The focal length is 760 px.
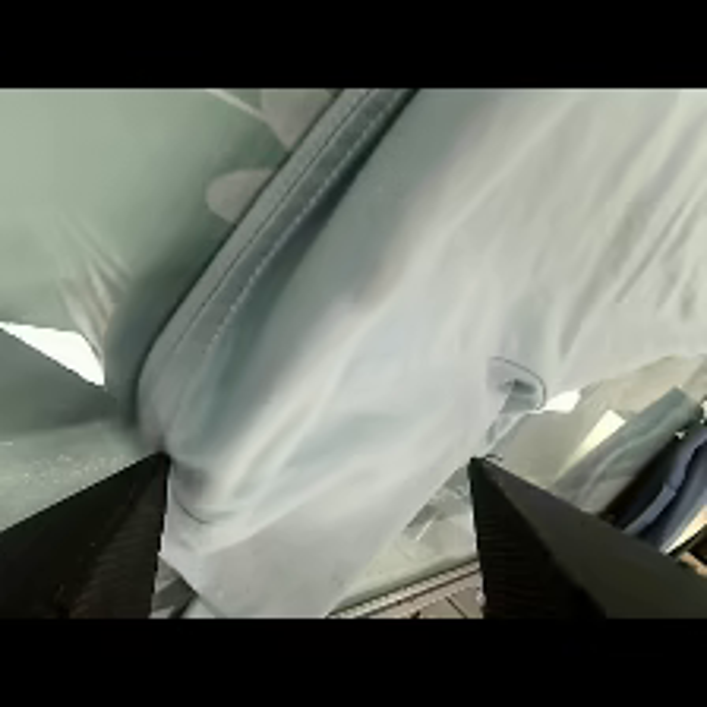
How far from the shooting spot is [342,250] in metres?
0.170

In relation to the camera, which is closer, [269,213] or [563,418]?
[269,213]

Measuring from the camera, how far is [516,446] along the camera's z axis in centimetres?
40.6

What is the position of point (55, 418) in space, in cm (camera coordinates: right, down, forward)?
(-5.7, 1.1, 15.8)

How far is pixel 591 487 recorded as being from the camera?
2.092 ft

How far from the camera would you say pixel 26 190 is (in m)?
0.122

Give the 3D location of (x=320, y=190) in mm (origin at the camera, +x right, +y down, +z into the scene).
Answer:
(-2, -38, 165)

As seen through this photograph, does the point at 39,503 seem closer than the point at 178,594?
Yes

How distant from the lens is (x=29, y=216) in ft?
0.409

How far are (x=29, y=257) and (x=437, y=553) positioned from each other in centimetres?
34.4

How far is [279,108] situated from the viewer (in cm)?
14.6

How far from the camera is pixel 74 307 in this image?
143mm

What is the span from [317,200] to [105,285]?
50 mm

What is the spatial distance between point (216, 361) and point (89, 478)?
42mm

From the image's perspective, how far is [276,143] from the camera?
15.1 centimetres

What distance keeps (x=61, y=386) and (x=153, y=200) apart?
4.3cm

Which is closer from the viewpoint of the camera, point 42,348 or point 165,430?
point 42,348

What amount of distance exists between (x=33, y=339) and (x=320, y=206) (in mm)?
67

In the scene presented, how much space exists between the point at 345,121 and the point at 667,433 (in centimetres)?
66.7

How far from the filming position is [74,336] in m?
0.147

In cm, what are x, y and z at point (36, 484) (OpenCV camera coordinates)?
(-6.4, 2.6, 16.7)

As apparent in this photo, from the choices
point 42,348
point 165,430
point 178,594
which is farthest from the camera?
point 178,594

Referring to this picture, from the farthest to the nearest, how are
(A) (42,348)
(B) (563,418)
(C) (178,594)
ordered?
(B) (563,418), (C) (178,594), (A) (42,348)
